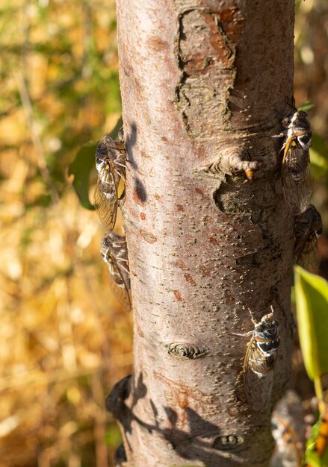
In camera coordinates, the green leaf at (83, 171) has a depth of 42.4 centimetres.
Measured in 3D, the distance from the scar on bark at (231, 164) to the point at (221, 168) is 0.5 centimetres.
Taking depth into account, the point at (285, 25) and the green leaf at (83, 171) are 14.8 centimetres apart.
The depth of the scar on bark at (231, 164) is 30.8 centimetres.
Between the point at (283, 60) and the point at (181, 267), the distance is 8.5 centimetres.
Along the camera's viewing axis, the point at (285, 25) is 30.6 centimetres out.
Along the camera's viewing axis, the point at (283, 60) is 31.1 centimetres out.
